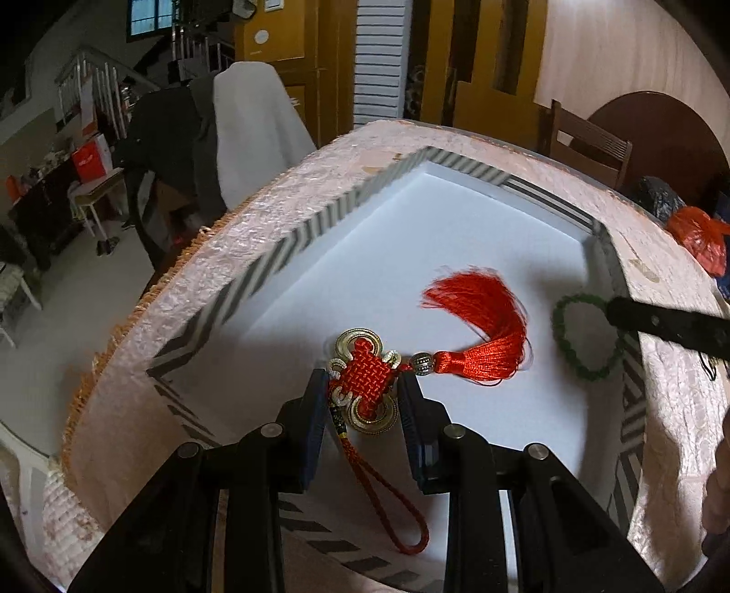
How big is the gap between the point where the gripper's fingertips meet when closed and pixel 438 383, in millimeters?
37

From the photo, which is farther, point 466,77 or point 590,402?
point 466,77

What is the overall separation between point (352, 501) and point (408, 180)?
0.278 meters

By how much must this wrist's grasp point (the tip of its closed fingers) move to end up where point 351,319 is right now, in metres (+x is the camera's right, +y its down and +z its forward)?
(-0.008, -0.028, 0.027)

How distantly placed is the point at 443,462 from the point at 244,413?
9.3 cm

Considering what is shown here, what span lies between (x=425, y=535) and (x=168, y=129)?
0.932m

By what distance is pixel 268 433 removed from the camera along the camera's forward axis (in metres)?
0.075

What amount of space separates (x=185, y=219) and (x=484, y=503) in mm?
996

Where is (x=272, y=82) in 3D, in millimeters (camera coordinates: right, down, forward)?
(-261, -631, 570)

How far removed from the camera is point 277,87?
0.587 m

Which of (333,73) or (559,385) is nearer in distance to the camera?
(559,385)

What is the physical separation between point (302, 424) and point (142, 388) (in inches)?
4.45

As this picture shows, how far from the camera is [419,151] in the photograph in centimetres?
27.8

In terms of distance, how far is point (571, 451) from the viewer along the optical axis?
10.5 cm

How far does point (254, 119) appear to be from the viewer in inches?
23.12

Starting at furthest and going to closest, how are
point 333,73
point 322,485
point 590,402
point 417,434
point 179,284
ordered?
point 333,73 → point 179,284 → point 590,402 → point 322,485 → point 417,434

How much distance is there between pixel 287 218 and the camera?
0.229 m

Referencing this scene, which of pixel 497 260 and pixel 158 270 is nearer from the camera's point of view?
pixel 497 260

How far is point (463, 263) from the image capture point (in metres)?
0.196

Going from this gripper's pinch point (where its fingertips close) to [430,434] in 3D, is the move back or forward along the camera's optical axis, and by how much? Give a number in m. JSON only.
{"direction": "back", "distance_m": 0.053}

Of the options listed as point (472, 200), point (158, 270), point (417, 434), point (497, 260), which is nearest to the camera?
point (417, 434)

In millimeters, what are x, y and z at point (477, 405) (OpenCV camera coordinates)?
(56, 50, 126)

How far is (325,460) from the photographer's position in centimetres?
10.7

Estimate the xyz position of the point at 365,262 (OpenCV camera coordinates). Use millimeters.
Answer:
(0, -30, 190)

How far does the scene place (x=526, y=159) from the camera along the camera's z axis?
0.437 meters

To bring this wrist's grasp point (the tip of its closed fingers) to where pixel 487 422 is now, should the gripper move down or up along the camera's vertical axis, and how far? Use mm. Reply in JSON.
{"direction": "down", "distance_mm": 22}

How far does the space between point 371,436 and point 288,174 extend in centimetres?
29.3
